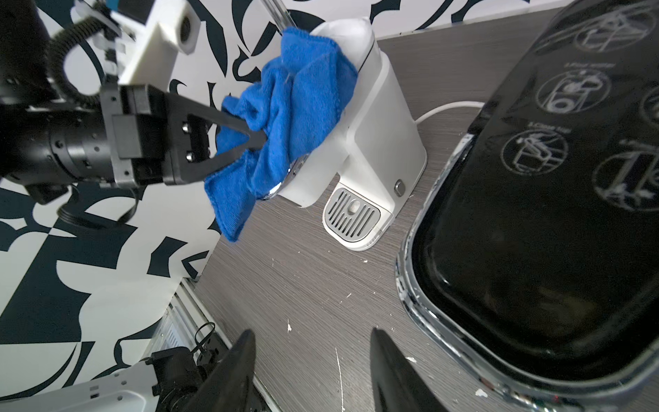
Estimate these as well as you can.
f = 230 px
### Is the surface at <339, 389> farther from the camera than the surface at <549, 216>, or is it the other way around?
the surface at <339, 389>

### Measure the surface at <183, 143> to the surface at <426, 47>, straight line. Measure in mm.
approx. 493 mm

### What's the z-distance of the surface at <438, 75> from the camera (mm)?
approx. 439 mm

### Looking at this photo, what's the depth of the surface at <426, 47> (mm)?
approx. 477 mm

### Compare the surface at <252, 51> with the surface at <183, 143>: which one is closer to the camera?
the surface at <183, 143>

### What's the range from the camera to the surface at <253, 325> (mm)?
approx. 462 mm

